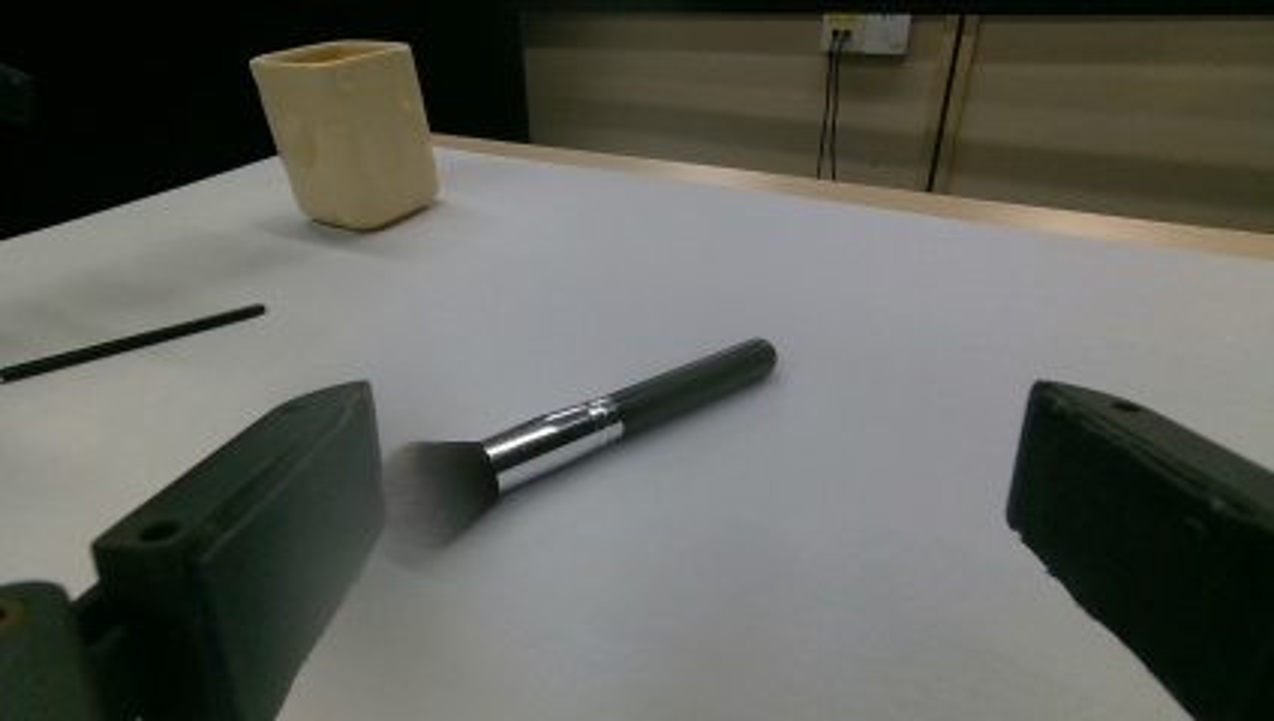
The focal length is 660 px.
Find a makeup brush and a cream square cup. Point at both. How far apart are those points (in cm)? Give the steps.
Makeup brush: at (449, 479), depth ≈ 21.1 cm
Cream square cup: at (338, 85), depth ≈ 39.2 cm
Offset across the image ≈ 23.7 cm
Depth offset = 39.2 - 21.1 = 18.1 cm
Distance = sqrt(offset across the image^2 + depth offset^2) = sqrt(23.7^2 + 18.1^2) = 29.8 cm
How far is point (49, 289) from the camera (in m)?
0.397
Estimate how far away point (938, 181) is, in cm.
141.2
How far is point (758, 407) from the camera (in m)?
0.264
